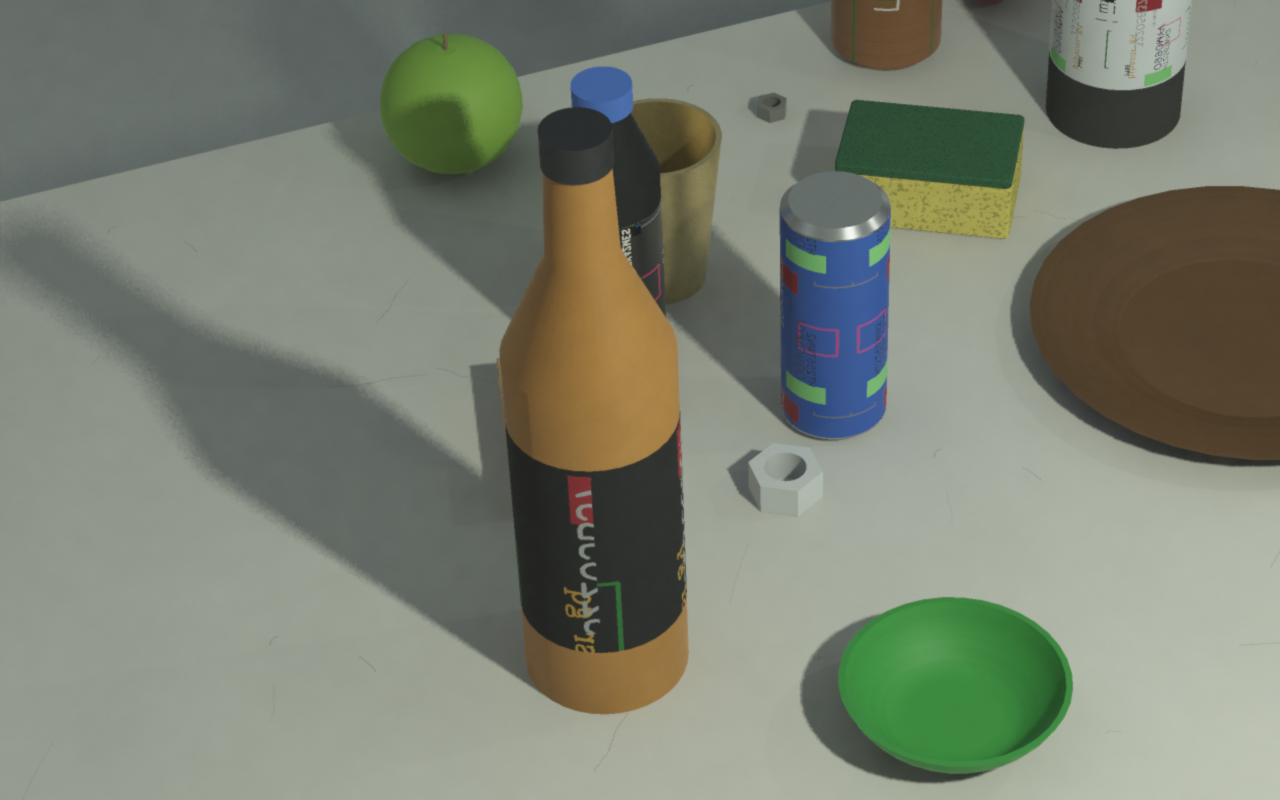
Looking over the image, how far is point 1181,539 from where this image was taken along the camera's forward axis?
1.458 metres

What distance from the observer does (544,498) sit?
1.306 meters

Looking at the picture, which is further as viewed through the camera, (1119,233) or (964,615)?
(1119,233)

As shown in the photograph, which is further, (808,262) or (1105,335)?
(1105,335)

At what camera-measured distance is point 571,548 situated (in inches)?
51.93

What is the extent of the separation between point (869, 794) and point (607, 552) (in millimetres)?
160

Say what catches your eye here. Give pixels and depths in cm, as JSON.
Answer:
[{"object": "nut", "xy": [771, 107], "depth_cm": 172.3}, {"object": "sponge", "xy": [937, 164], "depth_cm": 162.4}]

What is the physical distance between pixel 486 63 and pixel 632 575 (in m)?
0.430

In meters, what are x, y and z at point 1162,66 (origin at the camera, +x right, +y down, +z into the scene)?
(0.287, -0.183, 1.666)

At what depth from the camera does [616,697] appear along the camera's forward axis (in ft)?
4.523

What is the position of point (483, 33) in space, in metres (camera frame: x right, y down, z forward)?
(-0.177, -0.416, 3.445)

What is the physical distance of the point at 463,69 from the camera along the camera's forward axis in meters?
1.655

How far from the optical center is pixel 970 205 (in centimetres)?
162.6

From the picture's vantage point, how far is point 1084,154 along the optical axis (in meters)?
1.693

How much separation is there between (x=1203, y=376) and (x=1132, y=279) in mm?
81

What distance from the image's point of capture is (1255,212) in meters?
1.626

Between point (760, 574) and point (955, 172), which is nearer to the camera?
point (760, 574)

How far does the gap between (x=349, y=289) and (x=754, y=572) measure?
0.308m
